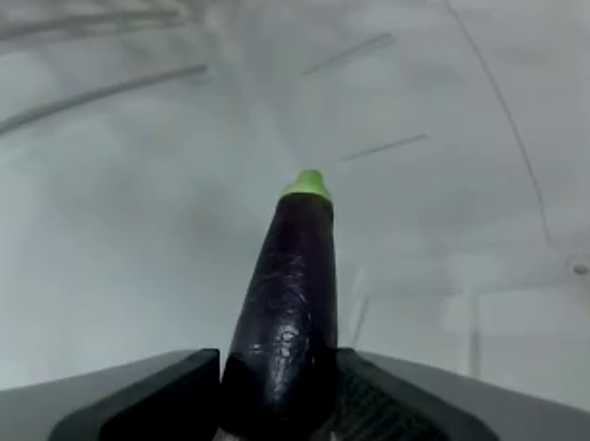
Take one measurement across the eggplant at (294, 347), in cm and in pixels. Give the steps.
Physical size: about 3.4 cm
Edges: (232, 340), (336, 352)
Size in the image = sqrt((336 - 232)^2 + (352 - 340)^2) = 105 px
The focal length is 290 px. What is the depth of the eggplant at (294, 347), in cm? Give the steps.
Depth = focal length * physical size / size in the image = 290 * 3.4 / 105 = 9.4 cm
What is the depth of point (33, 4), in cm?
9.1
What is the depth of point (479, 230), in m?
0.150
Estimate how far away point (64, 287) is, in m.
0.093
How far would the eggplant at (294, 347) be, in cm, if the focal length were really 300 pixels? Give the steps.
Depth = focal length * physical size / size in the image = 300 * 3.4 / 105 = 9.7 cm
